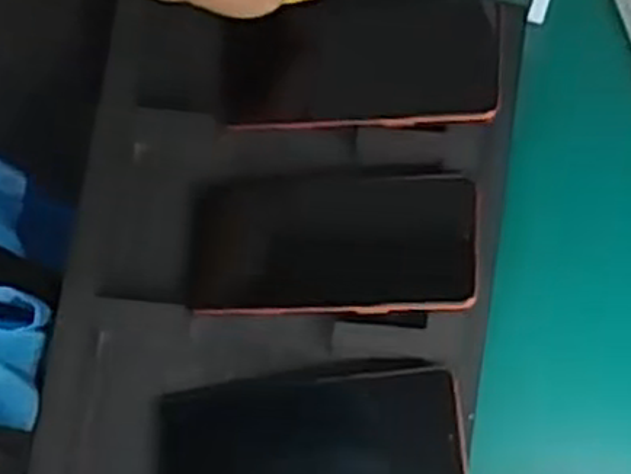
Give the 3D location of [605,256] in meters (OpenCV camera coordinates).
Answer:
(0.179, 0.012, 0.594)

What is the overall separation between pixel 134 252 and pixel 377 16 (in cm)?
20.1

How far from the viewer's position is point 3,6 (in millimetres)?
647

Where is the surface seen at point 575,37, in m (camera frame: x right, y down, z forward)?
(0.165, -0.126, 0.630)

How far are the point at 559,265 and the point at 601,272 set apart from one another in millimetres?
26

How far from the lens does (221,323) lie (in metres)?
0.53

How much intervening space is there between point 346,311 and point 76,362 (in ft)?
0.49

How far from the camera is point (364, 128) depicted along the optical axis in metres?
0.56

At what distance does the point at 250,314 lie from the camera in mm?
524

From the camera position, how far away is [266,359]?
52.6 centimetres

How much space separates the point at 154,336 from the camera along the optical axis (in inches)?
20.92

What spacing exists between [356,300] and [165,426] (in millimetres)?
185

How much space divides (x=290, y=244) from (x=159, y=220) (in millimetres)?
75

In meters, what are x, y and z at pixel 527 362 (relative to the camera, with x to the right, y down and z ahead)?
(0.132, 0.079, 0.597)

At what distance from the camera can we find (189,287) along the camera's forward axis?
529mm

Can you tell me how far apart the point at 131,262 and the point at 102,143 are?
0.218 feet

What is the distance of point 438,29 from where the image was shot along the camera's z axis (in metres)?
0.58

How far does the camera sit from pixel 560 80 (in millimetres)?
623
